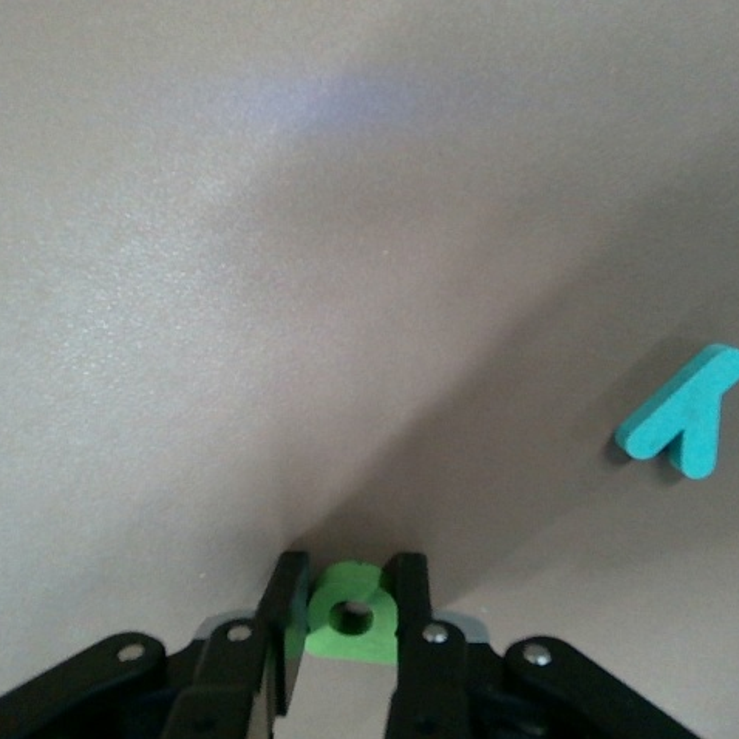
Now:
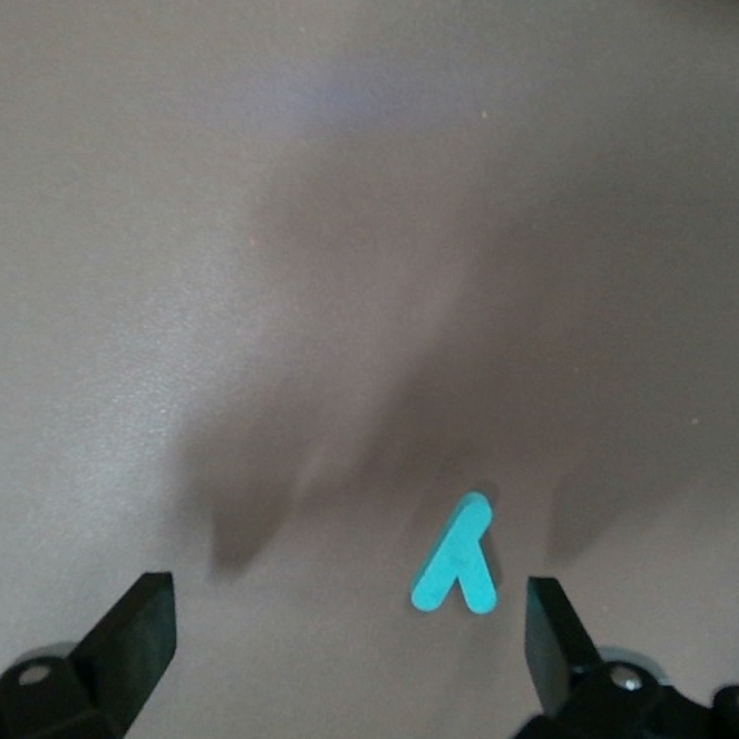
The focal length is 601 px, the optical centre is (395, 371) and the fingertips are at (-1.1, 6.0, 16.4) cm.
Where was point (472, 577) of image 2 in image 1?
[699, 434]
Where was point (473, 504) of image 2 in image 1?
[724, 356]
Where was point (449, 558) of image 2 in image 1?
[681, 407]
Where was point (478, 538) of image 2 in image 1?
[722, 392]
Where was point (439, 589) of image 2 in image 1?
[658, 440]
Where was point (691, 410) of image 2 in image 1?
out of view
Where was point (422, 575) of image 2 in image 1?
[643, 421]
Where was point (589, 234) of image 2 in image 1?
out of view
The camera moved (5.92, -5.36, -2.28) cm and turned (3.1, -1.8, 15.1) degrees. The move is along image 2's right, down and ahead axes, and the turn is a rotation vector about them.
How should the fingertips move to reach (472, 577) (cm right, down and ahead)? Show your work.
Match in image 1: (699, 434)
Lens distortion: small
With the camera's turn undone = (699, 434) rotated by (-3.1, 1.8, -15.1) degrees = (734, 382)
Parallax in x = 734 - 472 = 262 px
Pixels from centre = 734 - 395 = 339 px
Depth = (focal length × move right - pixels from centre × move ahead) / parallax = (601 × 5.92 - 339 × (-2.28)) / 262 = (3557.92 - (-772.92)) / 262 = 4330.84 / 262 = 16.5 cm
Right of the camera = (x - centre x) × depth / focal length = (472 - 395) × 16.5 / 601 = 2.1 cm
Down from the camera = (y - centre y) × depth / focal length = (577 - 371) × 16.5 / 601 = 5.7 cm
From the fingertips = (right, down, depth) - fingertips = (2.1, 5.7, 16.5) - (-1.1, 6.0, 16.4) = (3.2, -0.3, 0.1) cm
Would the fingertips close on that exact spot? maybe
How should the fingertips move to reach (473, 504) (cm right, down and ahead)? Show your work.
Match in image 1: (724, 356)
Lens distortion: small
With the camera's turn undone = (724, 356) rotated by (-3.1, 1.8, -15.1) degrees = (736, 299)
Parallax in x = 736 - 473 = 263 px
Pixels from centre = 736 - 395 = 341 px
Depth = (focal length × move right - pixels from centre × move ahead) / parallax = (601 × 5.92 - 341 × (-2.28)) / 263 = (3557.92 - (-777.48)) / 263 = 4335.4 / 263 = 16.5 cm
Right of the camera = (x - centre x) × depth / focal length = (473 - 395) × 16.5 / 601 = 2.1 cm
Down from the camera = (y - centre y) × depth / focal length = (504 - 371) × 16.5 / 601 = 3.7 cm
From the fingertips = (right, down, depth) - fingertips = (2.1, 3.7, 16.5) - (-1.1, 6.0, 16.4) = (3.2, -2.3, 0.1) cm
Would the fingertips close on that exact spot? no
